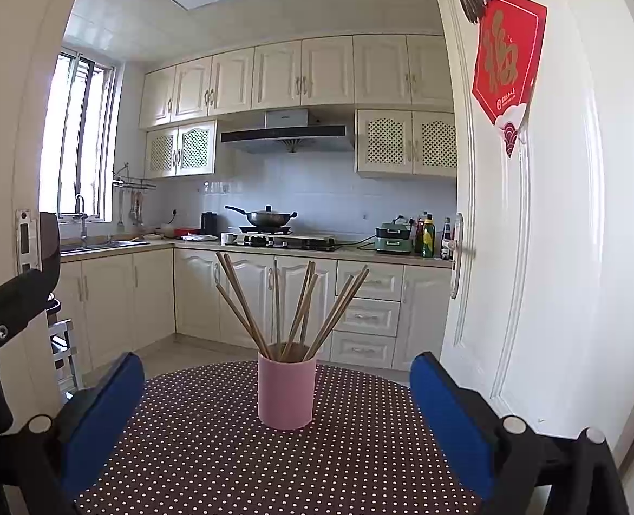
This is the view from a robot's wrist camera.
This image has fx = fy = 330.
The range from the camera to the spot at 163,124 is 93.5 inches.
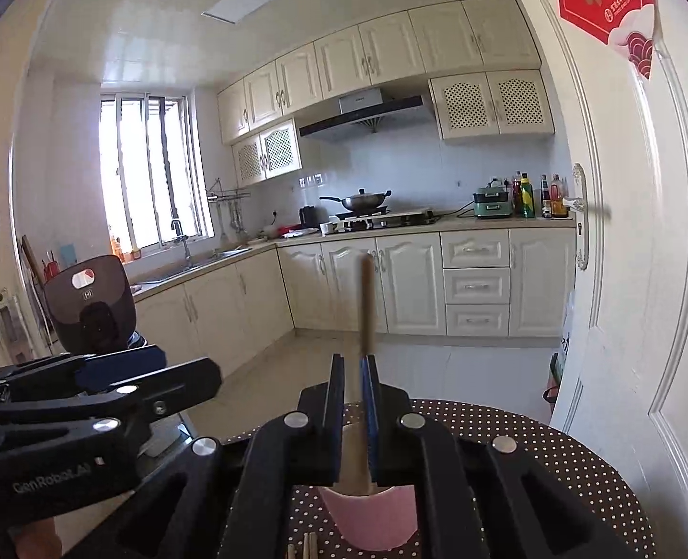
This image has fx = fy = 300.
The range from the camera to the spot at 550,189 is 54.2 inches.
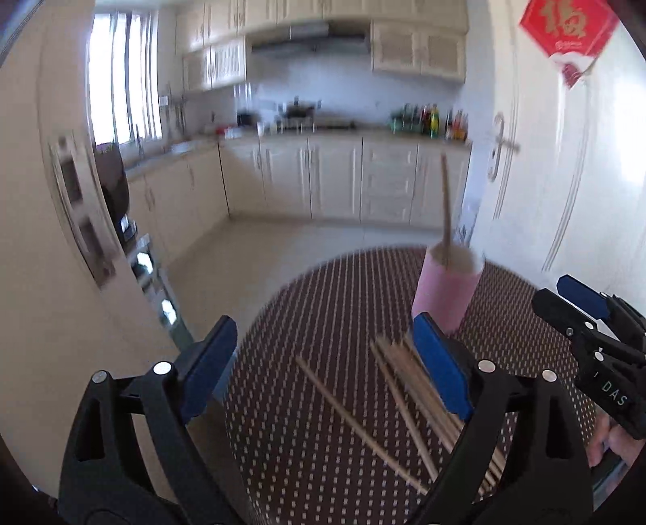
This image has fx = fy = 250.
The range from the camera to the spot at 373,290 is 15.6 inches.
